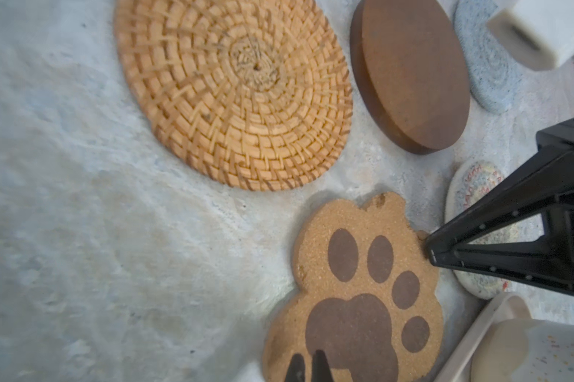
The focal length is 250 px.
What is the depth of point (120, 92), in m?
0.091
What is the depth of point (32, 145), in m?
0.078
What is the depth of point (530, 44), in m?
0.095
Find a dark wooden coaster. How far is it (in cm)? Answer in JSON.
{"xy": [404, 46], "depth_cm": 15.7}
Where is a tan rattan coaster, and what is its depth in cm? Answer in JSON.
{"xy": [237, 74], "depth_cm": 10.8}
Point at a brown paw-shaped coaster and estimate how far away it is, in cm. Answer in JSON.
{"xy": [363, 313], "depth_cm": 12.9}
